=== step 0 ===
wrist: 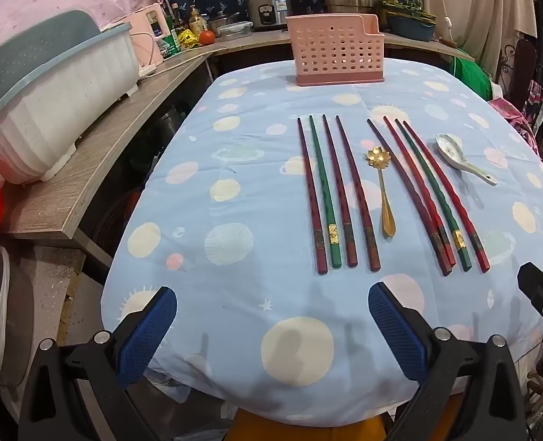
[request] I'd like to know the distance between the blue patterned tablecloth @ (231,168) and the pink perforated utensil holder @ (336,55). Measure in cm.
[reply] Approx. 31 centimeters
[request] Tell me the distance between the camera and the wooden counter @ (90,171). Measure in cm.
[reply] Approx. 23 centimeters
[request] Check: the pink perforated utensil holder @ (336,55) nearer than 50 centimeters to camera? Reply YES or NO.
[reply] YES
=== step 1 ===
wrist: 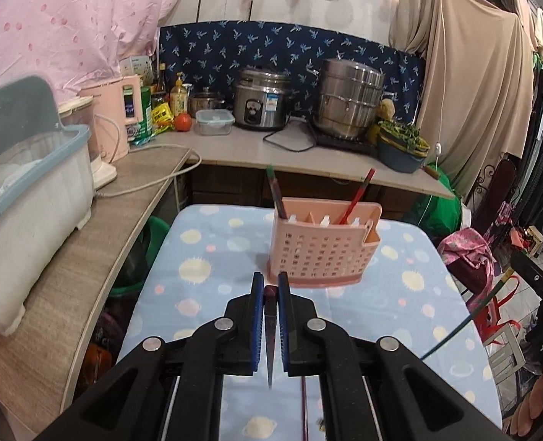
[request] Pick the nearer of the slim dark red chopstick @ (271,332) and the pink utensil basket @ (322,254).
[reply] The slim dark red chopstick
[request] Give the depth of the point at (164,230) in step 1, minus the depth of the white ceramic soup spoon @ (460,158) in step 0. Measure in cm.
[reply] 51 centimeters
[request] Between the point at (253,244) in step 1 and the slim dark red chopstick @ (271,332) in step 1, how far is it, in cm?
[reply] Approx. 37 centimeters
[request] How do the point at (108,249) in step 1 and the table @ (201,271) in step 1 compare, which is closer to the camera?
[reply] The point at (108,249) in step 1
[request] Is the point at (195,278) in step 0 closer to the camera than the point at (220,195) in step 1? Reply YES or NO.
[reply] YES
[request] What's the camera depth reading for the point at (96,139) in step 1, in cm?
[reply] Approx. 48 centimeters
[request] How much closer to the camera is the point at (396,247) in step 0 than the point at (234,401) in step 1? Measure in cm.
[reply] 6 centimeters
